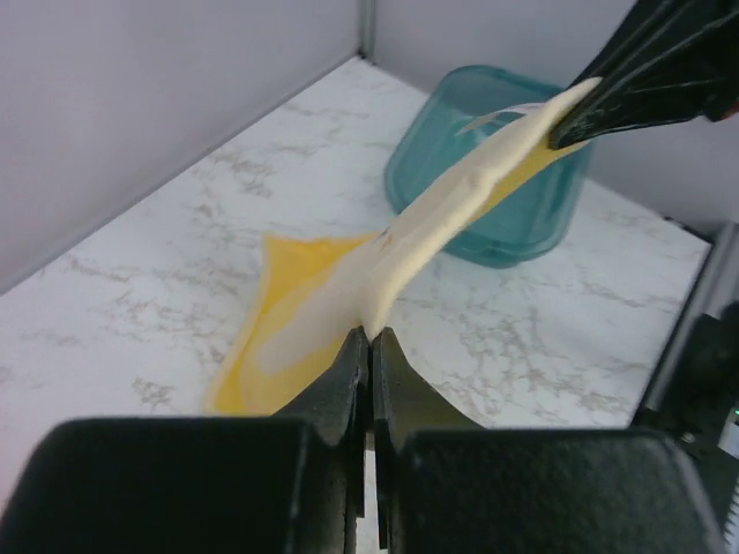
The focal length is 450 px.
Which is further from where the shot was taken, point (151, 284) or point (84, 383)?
point (151, 284)

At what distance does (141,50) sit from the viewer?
0.554m

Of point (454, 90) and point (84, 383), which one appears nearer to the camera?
point (84, 383)

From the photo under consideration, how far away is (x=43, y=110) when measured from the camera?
502 millimetres

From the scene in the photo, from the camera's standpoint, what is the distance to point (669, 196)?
742mm

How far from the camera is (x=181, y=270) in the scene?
60.4 cm

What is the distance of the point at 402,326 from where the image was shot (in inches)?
22.82

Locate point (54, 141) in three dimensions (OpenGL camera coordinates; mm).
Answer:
(-381, 163, -531)

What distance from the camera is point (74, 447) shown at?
33 mm

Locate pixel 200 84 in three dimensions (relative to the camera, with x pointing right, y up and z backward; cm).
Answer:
(-25.5, 28.2, -65.2)

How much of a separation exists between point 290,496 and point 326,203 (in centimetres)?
66.2

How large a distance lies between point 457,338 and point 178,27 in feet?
1.759

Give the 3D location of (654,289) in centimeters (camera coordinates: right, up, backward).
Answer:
(39.2, -1.4, -63.4)

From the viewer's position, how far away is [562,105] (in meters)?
0.216

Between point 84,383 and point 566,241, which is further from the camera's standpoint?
point 566,241

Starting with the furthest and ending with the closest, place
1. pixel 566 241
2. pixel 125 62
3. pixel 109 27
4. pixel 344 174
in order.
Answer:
pixel 344 174, pixel 566 241, pixel 125 62, pixel 109 27

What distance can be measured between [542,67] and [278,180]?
46.3 centimetres

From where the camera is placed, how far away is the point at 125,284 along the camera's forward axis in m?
0.586

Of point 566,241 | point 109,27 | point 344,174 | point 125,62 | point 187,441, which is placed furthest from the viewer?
point 344,174

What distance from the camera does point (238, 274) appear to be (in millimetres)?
605

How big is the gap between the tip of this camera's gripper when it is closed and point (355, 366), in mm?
44

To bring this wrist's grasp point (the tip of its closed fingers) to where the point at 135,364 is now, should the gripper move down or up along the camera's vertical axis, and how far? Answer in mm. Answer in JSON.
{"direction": "down", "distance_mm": 82}

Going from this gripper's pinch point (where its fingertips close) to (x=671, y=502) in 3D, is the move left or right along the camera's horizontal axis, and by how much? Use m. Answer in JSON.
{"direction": "right", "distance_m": 0.022}

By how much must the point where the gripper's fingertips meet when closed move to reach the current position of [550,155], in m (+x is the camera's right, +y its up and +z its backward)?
(0.093, 0.084, -0.088)

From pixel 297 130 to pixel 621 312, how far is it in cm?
57.2

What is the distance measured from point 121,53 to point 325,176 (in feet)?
0.996

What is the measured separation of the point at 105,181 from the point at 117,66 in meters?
0.155
